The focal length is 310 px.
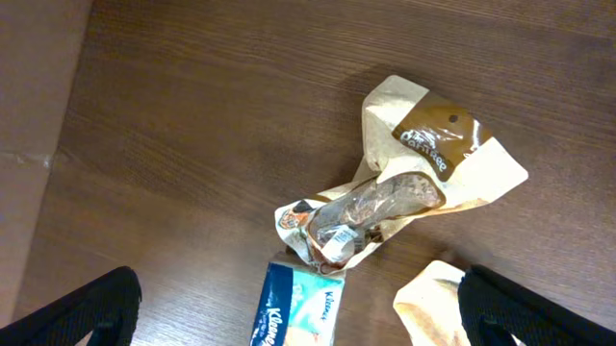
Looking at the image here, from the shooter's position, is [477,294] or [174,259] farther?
[174,259]

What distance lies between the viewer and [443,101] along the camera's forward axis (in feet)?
0.945

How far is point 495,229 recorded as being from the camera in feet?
1.018

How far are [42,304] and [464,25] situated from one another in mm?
608

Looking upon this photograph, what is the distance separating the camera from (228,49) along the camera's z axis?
1.208 ft

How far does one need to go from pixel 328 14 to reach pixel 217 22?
0.441 ft

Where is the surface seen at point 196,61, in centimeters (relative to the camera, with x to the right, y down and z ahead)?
(-13.5, -13.5, 37.5)

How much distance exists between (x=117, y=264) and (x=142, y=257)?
3.7cm

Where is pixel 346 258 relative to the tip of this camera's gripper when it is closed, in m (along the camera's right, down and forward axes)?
(0.037, 0.045, 0.198)

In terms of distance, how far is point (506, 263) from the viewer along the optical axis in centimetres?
30.7

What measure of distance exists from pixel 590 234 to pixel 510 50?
0.195 meters

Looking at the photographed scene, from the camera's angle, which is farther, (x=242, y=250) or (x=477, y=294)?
(x=242, y=250)

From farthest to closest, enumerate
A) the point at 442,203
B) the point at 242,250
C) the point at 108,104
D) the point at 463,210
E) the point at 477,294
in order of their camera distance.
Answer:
the point at 108,104
the point at 242,250
the point at 463,210
the point at 442,203
the point at 477,294

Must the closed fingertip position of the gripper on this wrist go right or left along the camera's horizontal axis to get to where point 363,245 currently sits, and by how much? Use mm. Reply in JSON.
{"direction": "right", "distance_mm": 54}

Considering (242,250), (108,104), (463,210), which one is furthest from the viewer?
(108,104)

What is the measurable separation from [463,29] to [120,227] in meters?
0.455

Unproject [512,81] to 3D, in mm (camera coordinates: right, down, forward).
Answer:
(206, -93, 312)

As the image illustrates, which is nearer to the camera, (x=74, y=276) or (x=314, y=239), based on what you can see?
(x=314, y=239)

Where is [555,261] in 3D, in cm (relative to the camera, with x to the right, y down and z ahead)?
(24.0, 8.6, 30.0)

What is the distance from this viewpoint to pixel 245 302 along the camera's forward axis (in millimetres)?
355

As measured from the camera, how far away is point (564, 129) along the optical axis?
0.302 metres

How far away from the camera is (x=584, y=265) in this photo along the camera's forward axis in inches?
11.62

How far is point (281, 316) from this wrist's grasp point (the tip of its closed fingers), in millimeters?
218

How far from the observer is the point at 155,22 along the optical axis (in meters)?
0.387

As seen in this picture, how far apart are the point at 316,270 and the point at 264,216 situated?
93 millimetres

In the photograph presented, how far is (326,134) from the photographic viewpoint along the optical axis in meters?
0.344

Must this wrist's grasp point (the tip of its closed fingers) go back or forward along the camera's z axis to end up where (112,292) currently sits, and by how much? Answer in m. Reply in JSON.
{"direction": "back", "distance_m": 0.019}
